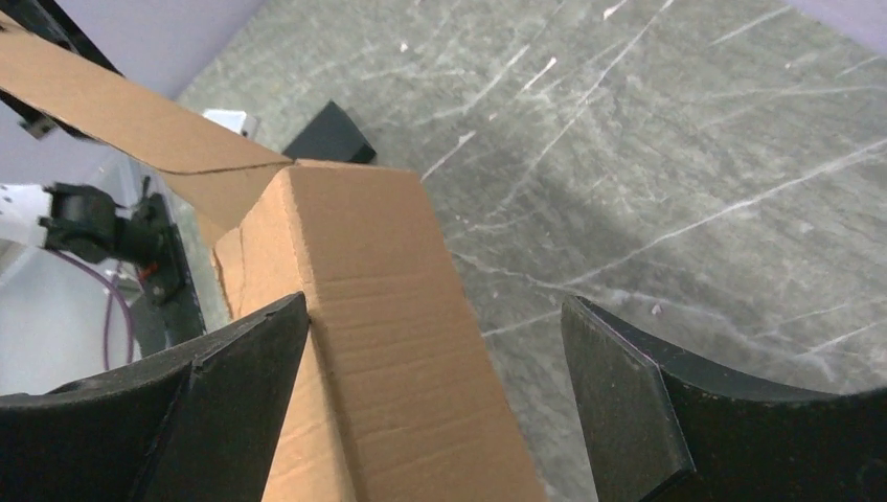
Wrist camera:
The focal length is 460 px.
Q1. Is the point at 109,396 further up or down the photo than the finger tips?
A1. Down.

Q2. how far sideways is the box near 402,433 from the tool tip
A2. 0.4 in left.

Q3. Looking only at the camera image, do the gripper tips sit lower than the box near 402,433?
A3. No.

